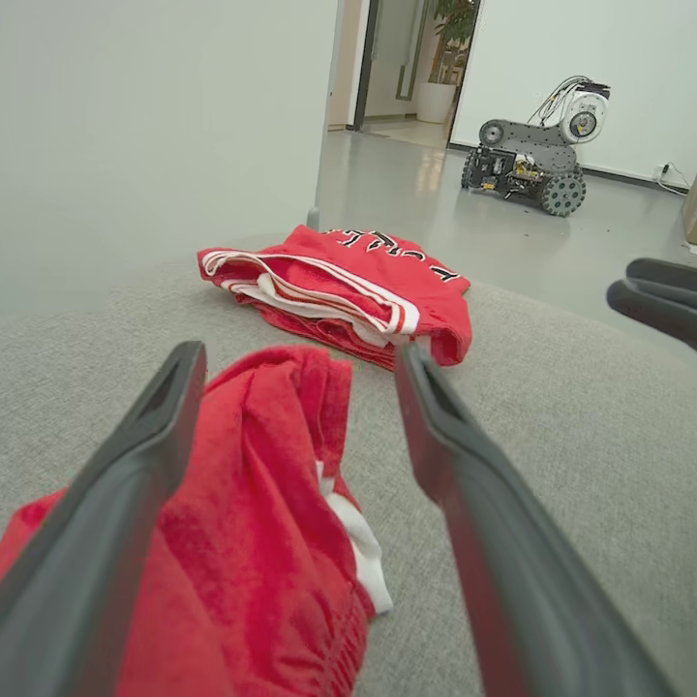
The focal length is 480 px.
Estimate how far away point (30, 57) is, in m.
0.536
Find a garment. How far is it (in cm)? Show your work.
Pixel: (344, 287)
Edges: (256, 252), (471, 331)
Span in the image = √((471 − 256)² + (331 − 252)²) = 229 px
Actual span ≈ 15.8 cm
Depth = focal length × actual span ÷ span in the image = 480 × 15.8 ÷ 229 = 33.1 cm
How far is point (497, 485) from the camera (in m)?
0.071
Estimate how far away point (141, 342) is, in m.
0.312
